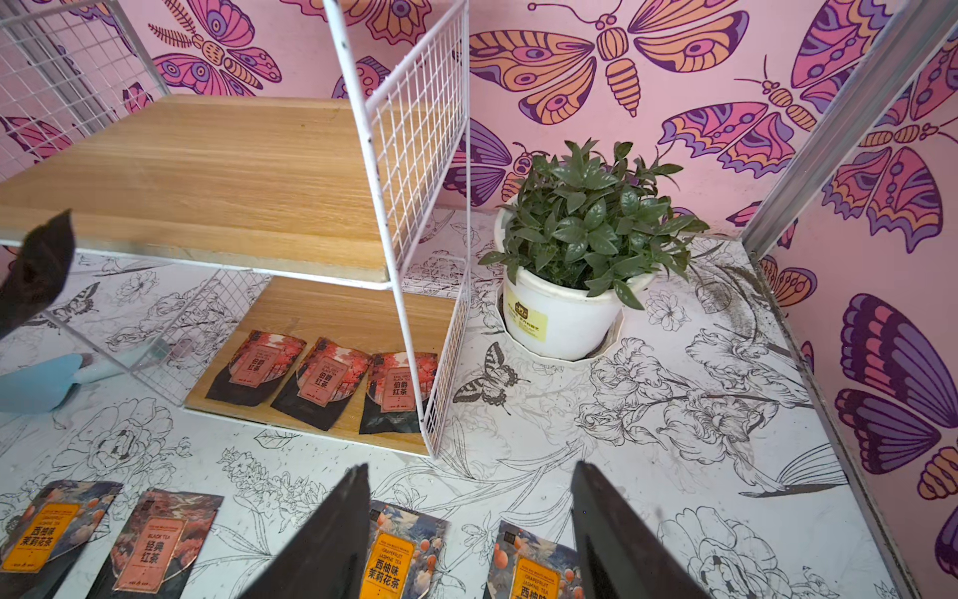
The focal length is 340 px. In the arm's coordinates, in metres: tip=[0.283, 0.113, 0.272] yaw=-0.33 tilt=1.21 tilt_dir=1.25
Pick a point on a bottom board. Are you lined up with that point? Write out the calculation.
Bottom board: at (352, 312)
Where the gripper would land if lowered vertically: (478, 581)
Error right in the picture ~ -0.170 m
Error up in the picture ~ 0.264 m
Picture right, in the arm's axes = (cos(yaw), sin(yaw)) = (cos(-0.33), sin(-0.33)) = (0.946, -0.324)
Picture up, in the arm's axes = (-sin(yaw), cos(yaw)) = (0.324, 0.946)
Move = error right * picture right + error up * picture up = -0.170 * (0.946, -0.324) + 0.264 * (0.324, 0.946) = (-0.075, 0.305) m
New position = tip + move = (0.283, 0.113) + (-0.075, 0.305) = (0.208, 0.418) m
Distance to move = sqrt((-0.075)**2 + 0.305**2) = 0.314 m
Lined up (within 0.02 m)? 0.314 >= 0.02, so no
